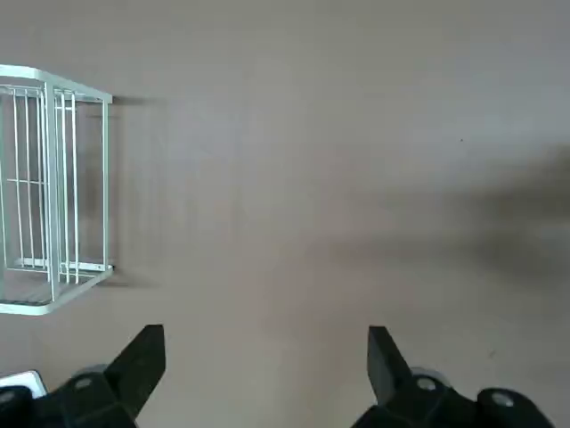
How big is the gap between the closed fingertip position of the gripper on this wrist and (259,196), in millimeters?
457

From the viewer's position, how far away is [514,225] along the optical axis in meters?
0.597

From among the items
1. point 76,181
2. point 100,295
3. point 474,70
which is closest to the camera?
point 474,70

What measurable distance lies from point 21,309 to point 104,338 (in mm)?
220

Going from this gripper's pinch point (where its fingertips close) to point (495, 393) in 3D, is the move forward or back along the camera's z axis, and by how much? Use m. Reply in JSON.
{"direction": "back", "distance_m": 0.065}

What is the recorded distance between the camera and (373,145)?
0.583 meters

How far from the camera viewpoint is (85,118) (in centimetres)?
58.9

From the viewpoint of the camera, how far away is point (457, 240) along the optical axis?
23.79 inches

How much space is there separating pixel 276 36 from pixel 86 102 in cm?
34.0

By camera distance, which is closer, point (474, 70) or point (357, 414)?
point (474, 70)

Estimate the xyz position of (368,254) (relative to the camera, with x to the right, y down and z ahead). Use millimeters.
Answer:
(145, 63, 613)

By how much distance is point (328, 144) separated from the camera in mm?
585

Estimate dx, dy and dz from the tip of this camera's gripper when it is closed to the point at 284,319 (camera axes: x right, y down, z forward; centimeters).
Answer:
(0.5, 13.5, 48.1)

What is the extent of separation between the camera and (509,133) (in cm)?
57.3

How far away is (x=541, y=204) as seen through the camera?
590 mm

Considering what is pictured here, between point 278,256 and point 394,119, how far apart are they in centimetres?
30.7

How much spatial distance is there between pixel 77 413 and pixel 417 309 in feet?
2.061

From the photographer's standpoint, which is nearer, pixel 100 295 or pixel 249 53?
pixel 249 53

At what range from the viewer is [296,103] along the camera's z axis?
57.6 cm

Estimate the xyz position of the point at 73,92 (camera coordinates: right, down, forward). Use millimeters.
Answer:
(-334, -198, 537)

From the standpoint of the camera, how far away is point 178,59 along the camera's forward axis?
571 millimetres

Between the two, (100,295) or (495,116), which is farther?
(100,295)

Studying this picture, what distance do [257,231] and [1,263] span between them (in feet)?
1.518

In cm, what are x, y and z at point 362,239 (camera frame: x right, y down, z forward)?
(13.5, 3.6, 60.9)

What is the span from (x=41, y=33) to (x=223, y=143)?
0.350m

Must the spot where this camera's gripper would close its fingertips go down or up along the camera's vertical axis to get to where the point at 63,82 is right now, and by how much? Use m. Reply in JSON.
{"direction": "up", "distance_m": 0.230}

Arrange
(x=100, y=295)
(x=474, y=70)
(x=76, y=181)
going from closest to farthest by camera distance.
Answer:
(x=474, y=70) < (x=76, y=181) < (x=100, y=295)
